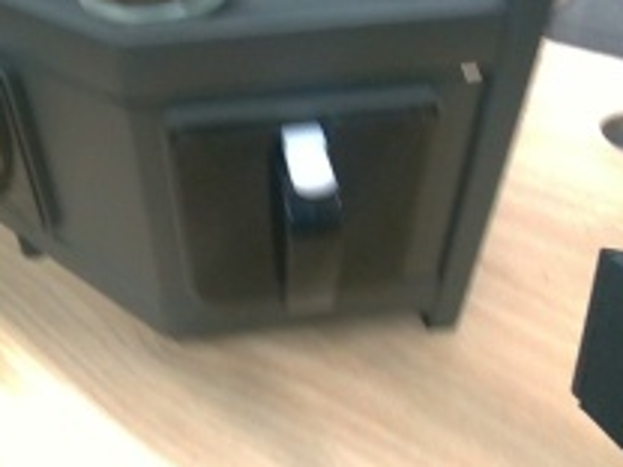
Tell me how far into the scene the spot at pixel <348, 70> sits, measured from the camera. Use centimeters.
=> approximately 16.6 cm
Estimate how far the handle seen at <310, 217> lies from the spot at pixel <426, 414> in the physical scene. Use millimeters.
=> approximately 102 mm
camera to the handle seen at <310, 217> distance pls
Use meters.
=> approximately 0.156 m
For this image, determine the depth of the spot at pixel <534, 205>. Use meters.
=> approximately 0.322 m
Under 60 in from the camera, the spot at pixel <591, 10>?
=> nope
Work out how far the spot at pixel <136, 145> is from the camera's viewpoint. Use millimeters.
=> approximately 168 mm
